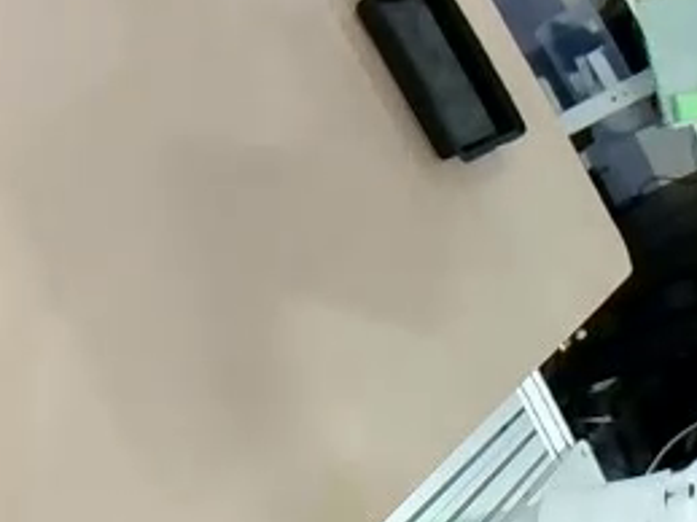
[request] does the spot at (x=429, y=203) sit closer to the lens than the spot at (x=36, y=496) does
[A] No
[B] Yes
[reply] A
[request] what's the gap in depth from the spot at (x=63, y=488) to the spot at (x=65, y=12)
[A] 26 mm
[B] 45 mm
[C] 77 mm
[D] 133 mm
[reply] D
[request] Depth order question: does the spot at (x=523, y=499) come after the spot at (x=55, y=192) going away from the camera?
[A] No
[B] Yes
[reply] B
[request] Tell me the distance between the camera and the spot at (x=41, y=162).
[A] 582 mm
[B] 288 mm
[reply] A
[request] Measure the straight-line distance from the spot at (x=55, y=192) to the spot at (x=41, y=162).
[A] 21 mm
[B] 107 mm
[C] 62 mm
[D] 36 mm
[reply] A
